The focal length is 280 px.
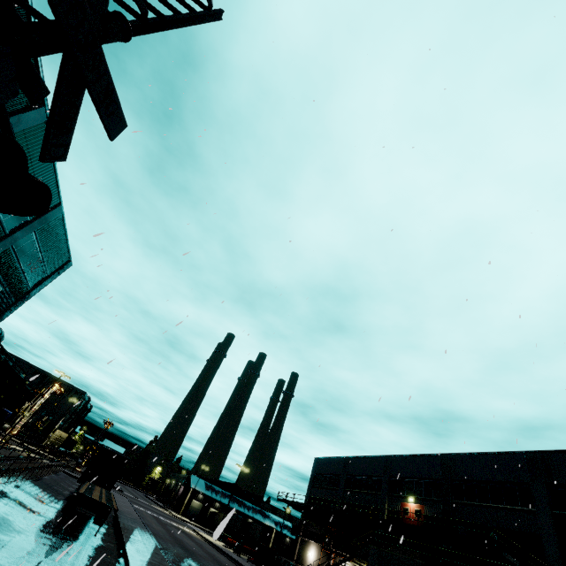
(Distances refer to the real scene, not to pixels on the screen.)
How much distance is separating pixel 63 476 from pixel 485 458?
46185mm

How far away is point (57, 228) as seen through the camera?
23.0 m

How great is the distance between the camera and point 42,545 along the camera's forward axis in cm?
1083

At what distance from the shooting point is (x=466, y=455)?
2786 centimetres

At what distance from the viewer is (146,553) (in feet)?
48.1

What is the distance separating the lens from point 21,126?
15.1m

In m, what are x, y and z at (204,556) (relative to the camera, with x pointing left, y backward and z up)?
(6.94, -25.08, -24.26)

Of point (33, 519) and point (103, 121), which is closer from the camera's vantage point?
point (103, 121)

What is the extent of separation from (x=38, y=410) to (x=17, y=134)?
7959 cm

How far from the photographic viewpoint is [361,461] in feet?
128

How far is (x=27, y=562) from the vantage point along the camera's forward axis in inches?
352

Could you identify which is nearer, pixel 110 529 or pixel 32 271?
pixel 110 529

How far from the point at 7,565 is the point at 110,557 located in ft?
23.3

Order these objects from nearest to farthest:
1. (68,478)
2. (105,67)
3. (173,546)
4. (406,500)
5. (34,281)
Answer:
(105,67), (173,546), (34,281), (406,500), (68,478)

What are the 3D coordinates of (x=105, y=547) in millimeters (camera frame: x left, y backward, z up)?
(9061, -14461, -13535)

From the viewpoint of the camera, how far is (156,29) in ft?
13.9

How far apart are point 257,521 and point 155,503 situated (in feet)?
88.0

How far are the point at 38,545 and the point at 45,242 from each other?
20.4m

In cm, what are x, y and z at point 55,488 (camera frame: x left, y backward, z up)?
(1958, -2433, -1768)

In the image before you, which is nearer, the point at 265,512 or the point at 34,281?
the point at 34,281

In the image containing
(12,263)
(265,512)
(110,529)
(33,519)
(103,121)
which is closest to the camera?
(103,121)

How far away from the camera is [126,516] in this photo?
952 inches

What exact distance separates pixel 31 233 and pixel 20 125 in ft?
29.4
